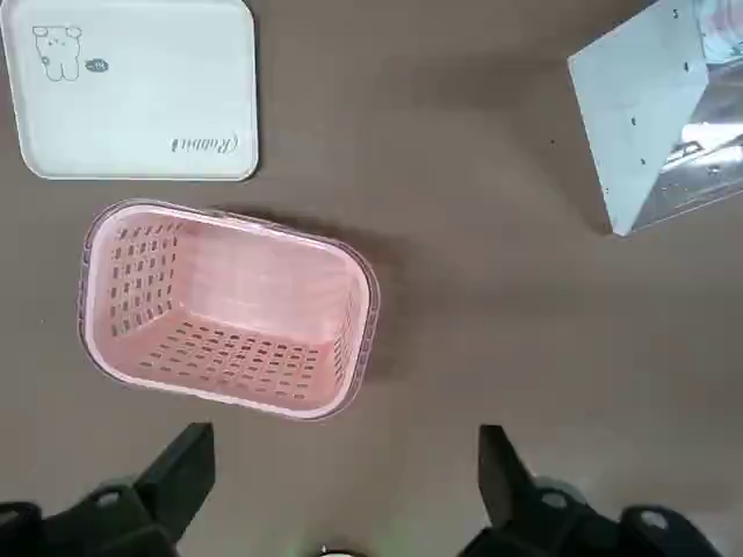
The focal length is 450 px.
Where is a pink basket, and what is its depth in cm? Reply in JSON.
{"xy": [215, 306], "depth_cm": 62.5}
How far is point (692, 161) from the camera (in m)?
0.501
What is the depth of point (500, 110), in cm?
57.7
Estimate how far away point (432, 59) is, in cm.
56.4
